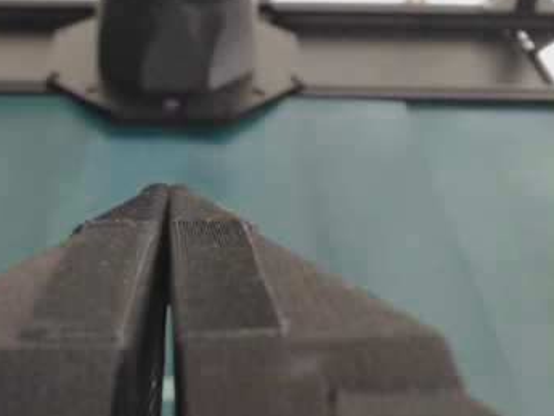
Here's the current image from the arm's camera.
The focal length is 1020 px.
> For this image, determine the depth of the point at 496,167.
Maybe 0.661 m.
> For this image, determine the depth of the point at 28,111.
Maybe 0.684 m.
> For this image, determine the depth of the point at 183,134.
Maybe 0.668 m.
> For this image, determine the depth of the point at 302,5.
Maybe 0.847 m.
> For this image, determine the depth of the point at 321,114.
Maybe 0.702 m.
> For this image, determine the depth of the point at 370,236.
Maybe 0.581 m.
